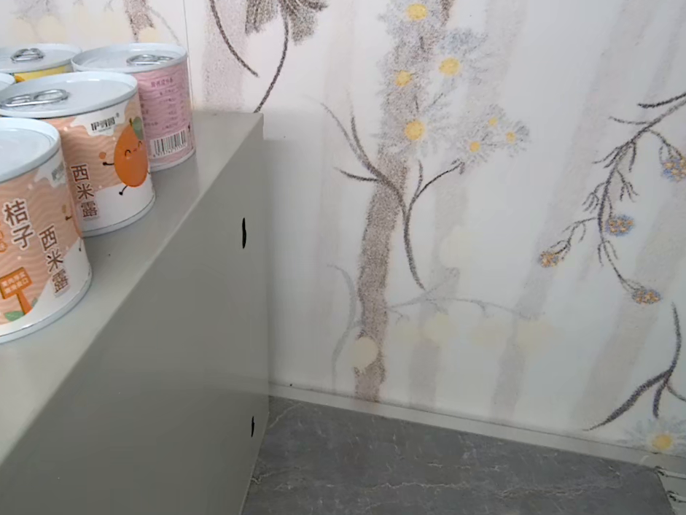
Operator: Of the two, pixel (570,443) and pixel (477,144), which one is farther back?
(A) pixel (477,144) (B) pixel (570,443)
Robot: B
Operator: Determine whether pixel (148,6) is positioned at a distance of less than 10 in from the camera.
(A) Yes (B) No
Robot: B
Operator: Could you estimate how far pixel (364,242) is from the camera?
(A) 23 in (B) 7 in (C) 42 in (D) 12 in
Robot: A
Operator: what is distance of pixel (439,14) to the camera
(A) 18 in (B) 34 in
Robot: A
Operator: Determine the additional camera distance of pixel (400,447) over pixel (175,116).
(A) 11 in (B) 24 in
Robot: A
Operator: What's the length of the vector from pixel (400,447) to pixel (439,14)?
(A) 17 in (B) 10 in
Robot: A
